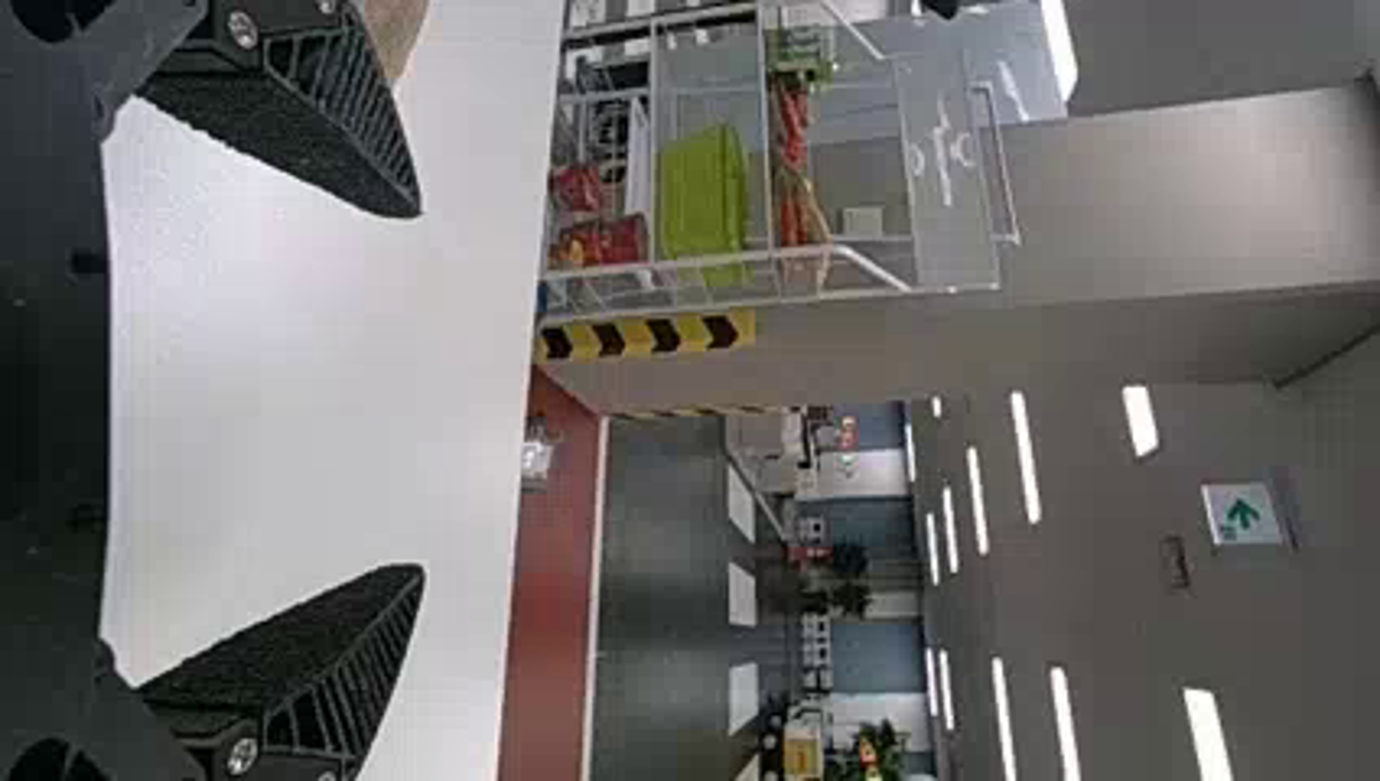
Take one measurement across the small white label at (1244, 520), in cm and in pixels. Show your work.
Physical size ≈ 22.1 cm
Edge pixels: (1244, 486), (1244, 545)
Size in the image = 545 - 486 = 59 px
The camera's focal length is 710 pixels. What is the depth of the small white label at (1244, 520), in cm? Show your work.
Depth = focal length * physical size / size in the image = 710 * 22.1 / 59 = 265.9 cm
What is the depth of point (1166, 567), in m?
3.60
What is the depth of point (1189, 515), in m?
3.40
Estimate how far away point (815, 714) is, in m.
8.53
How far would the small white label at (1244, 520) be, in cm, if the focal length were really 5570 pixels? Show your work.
Depth = focal length * physical size / size in the image = 5570 * 22.1 / 59 = 2086.4 cm
